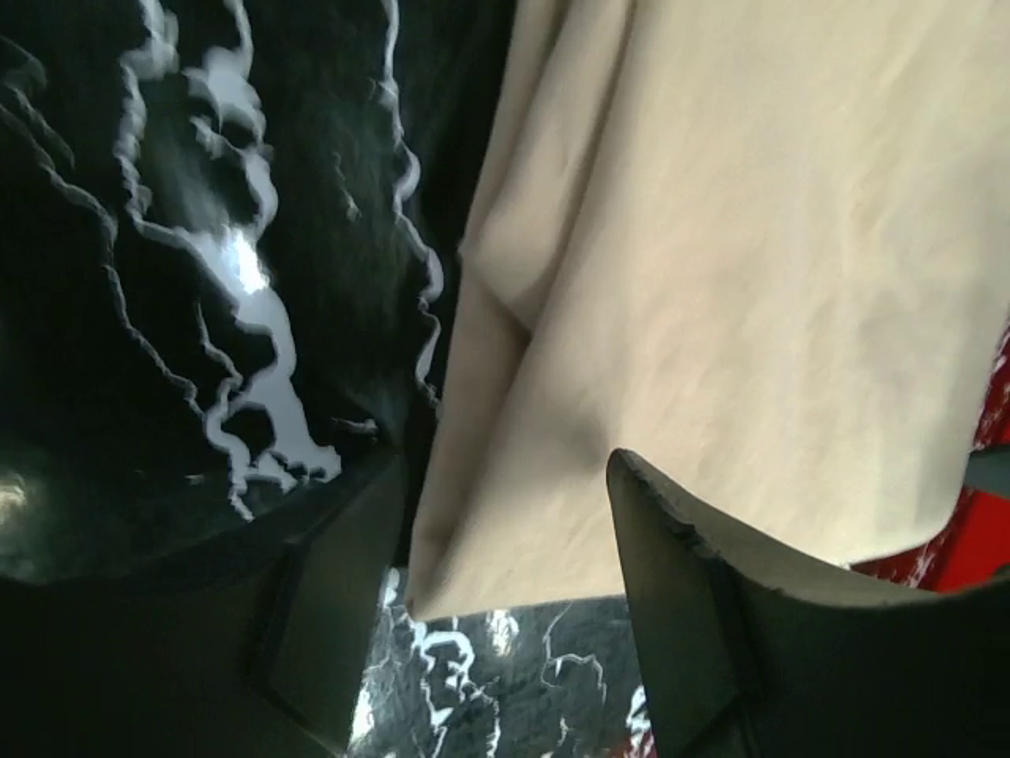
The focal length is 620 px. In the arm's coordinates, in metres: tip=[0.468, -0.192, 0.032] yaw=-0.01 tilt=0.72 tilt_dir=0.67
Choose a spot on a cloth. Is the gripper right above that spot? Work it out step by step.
Cloth: at (737, 259)
Going straight down, the gripper lands at: (499, 464)
Error right in the image: about 0.067 m
Error up in the image: about 0.044 m
Image right, in the arm's axes = (cos(yaw), sin(yaw)) = (cos(-0.01), sin(-0.01)) = (1.000, -0.010)
Image up, in the arm's axes = (-sin(yaw), cos(yaw)) = (0.010, 1.000)
Move = error right * image right + error up * image up = 0.067 * (1.000, -0.010) + 0.044 * (0.010, 1.000) = (0.067, 0.043) m
Goal = tip + move = (0.468, -0.192) + (0.067, 0.043) = (0.535, -0.149) m
Length of the move = sqrt(0.067^2 + 0.043^2) = 0.080 m
Lined up (within 0.02 m)? 0.080 >= 0.02, so no
